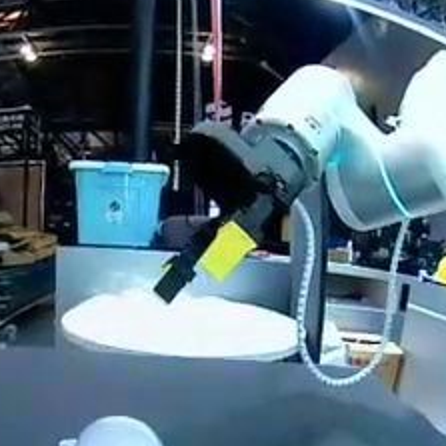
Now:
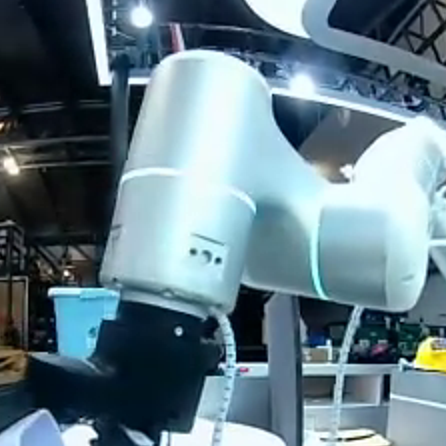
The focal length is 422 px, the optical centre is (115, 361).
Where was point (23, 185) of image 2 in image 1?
[40, 71]
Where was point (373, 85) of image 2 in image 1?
[414, 0]
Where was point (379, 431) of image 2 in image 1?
[393, 338]
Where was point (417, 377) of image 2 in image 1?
[436, 290]
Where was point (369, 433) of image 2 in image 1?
[383, 339]
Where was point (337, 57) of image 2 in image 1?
out of view
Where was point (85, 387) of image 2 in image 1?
moved
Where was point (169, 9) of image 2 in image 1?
out of view
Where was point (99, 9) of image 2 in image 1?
out of view
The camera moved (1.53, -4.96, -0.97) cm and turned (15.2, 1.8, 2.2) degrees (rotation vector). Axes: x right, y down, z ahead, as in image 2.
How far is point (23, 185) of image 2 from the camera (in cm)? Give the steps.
Match in image 1: (40, 71)
Lens distortion: too large to triangulate
Estimated depth ≈ 592.2 cm
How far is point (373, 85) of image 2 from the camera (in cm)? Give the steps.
Match in image 1: (414, 0)
Lens distortion: too large to triangulate
Estimated depth ≈ 272.7 cm
